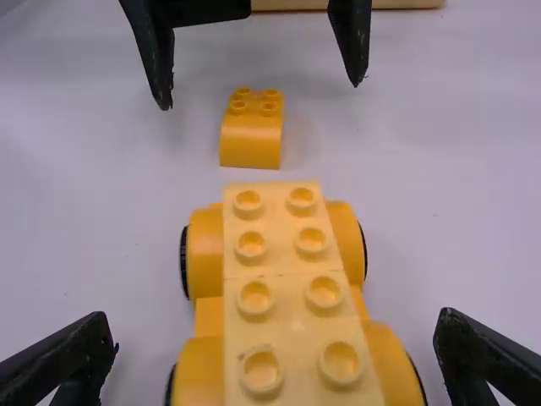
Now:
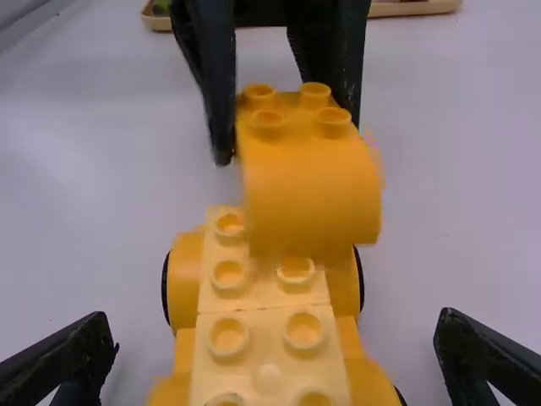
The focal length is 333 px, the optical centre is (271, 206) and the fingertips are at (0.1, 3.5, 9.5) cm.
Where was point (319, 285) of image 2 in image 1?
[333, 254]
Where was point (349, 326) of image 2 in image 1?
[357, 293]
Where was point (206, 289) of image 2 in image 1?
[230, 258]
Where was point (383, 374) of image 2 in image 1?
[394, 334]
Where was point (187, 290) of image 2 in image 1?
[205, 263]
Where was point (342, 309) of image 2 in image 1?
[350, 279]
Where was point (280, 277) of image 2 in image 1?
[299, 247]
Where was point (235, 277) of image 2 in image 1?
[257, 246]
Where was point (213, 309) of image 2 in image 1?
[239, 275]
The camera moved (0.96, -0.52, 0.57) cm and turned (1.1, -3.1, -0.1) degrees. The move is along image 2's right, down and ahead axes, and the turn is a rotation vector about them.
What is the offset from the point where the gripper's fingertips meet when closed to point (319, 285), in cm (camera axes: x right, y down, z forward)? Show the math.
In image 1: (333, 254)
Lens distortion: small
Without the rotation = (333, 254) rotated by (-1.1, 3.1, 0.1) degrees = (352, 261)
Disparity in x = 352 - 319 = 33 px
Pixels from centre = 352 - 271 = 81 px
Depth = (focal length · move right - pixels from centre · move ahead) / disparity = (333 · 0.96 - 81 · 0.57) / 33 = (319.68 - 46.17) / 33 = 273.51 / 33 = 8.3 cm
Right of the camera = (x - centre x) · depth / focal length = (319 - 271) · 8.3 / 333 = 1.2 cm
Down from the camera = (y - centre y) · depth / focal length = (285 - 206) · 8.3 / 333 = 2.0 cm
From the fingertips = (right, down, depth) - fingertips = (1.2, 2.0, 8.3) - (0.1, 3.5, 9.5) = (1.1, -1.5, -1.2) cm
Between the fingers? no
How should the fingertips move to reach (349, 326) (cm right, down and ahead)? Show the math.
In image 1: (357, 293)
Lens distortion: small
Without the rotation = (357, 293) rotated by (-1.1, 3.1, 0.1) degrees = (377, 301)
Disparity in x = 377 - 349 = 28 px
Pixels from centre = 377 - 271 = 106 px
Depth = (focal length · move right - pixels from centre · move ahead) / disparity = (333 · 0.96 - 106 · 0.57) / 28 = (319.68 - 60.42) / 28 = 259.26 / 28 = 9.3 cm
Right of the camera = (x - centre x) · depth / focal length = (349 - 271) · 9.3 / 333 = 2.2 cm
Down from the camera = (y - centre y) · depth / focal length = (326 - 206) · 9.3 / 333 = 3.4 cm
From the fingertips = (right, down, depth) - fingertips = (2.2, 3.4, 9.3) - (0.1, 3.5, 9.5) = (2.1, -0.1, -0.2) cm
Between the fingers? maybe
